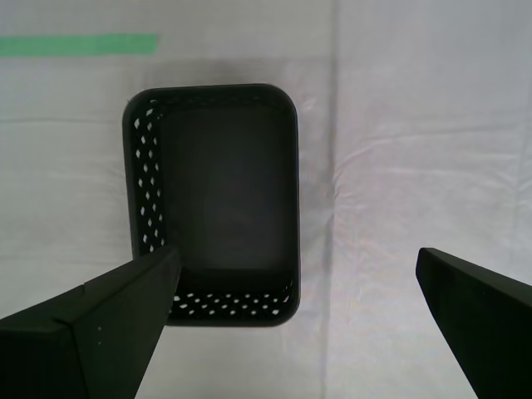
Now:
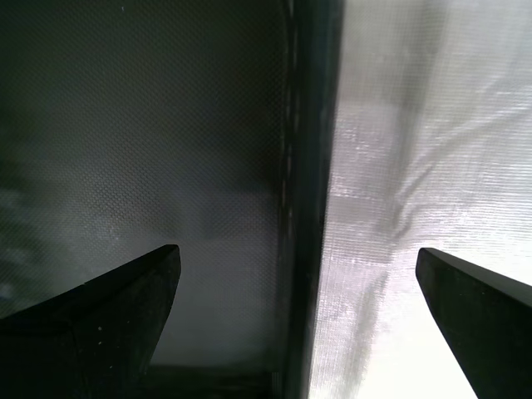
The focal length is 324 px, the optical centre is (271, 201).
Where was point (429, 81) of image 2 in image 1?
[337, 140]
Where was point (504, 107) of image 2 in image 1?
[364, 147]
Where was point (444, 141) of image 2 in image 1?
[346, 160]
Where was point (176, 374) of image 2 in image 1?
[246, 275]
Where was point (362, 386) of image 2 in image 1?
[332, 276]
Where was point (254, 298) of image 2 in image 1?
[281, 230]
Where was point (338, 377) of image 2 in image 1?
[321, 272]
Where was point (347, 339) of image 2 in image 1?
[323, 250]
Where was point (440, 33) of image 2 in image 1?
[337, 125]
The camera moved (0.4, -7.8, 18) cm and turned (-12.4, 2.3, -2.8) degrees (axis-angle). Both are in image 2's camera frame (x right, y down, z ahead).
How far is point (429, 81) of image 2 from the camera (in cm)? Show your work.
Match in image 1: (337, 140)
Lens distortion: small
Without the rotation = (337, 140) rotated by (12.4, -2.3, 2.8) degrees = (332, 67)
Shift in x = 332 − 429 = -97 px
Pixels from centre = 332 − 271 = 61 px
Depth = (focal length × move right − pixels from centre × move ahead) ÷ shift = (324 × 0.4 − 61 × 18) ÷ (-97) = (129.6 − 1098) ÷ (-97) = -968.4 ÷ (-97) = 10.0 cm
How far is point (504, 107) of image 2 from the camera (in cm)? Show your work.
Match in image 1: (364, 147)
Lens distortion: small
Without the rotation = (364, 147) rotated by (12.4, -2.3, 2.8) degrees = (360, 77)
Shift in x = 360 − 504 = -144 px
Pixels from centre = 360 − 271 = 89 px
Depth = (focal length × move right − pixels from centre × move ahead) ÷ shift = (324 × 0.4 − 89 × 18) ÷ (-144) = (129.6 − 1602) ÷ (-144) = -1472.4 ÷ (-144) = 10.2 cm
